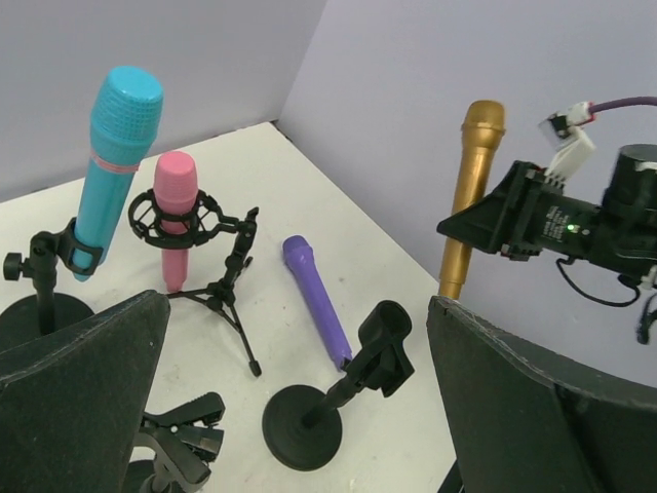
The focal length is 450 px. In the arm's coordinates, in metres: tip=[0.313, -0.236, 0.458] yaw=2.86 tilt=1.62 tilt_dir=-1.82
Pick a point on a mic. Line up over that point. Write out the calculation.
Mic: pixel (126, 108)
Where the gripper would land: (200, 445)
Error right in the image ≈ -0.098 m
Error up in the image ≈ 0.175 m
Image right, in the arm's axes = (cos(yaw), sin(yaw)) = (cos(2.86), sin(2.86)) = (-0.961, 0.278)
Image up, in the arm's axes = (-sin(yaw), cos(yaw)) = (-0.278, -0.961)
Move = error right · image right + error up · image up = -0.098 · (-0.961, 0.278) + 0.175 · (-0.278, -0.961) = (0.046, -0.195) m
Goal = tip + move = (0.313, -0.236) + (0.046, -0.195) = (0.359, -0.431) m
Length of the move = √(0.046² + (-0.195)²) = 0.200 m
Lined up before moving (within 0.02 m)? 0.200 ≥ 0.02, so no
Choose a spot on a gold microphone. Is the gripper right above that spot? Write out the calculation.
Gold microphone: pixel (484, 130)
Where the gripper would land: (200, 445)
Error right in the image ≈ 0.240 m
Error up in the image ≈ 0.356 m
Image right, in the arm's axes = (cos(yaw), sin(yaw)) = (cos(2.86), sin(2.86)) = (-0.961, 0.278)
Image up, in the arm's axes = (-sin(yaw), cos(yaw)) = (-0.278, -0.961)
Move = error right · image right + error up · image up = 0.240 · (-0.961, 0.278) + 0.356 · (-0.278, -0.961) = (-0.330, -0.275) m
Goal = tip + move = (0.313, -0.236) + (-0.330, -0.275) = (-0.017, -0.511) m
Length of the move = √((-0.330)² + (-0.275)²) = 0.430 m
Lined up (within 0.02 m)? 0.430 ≥ 0.02, so no
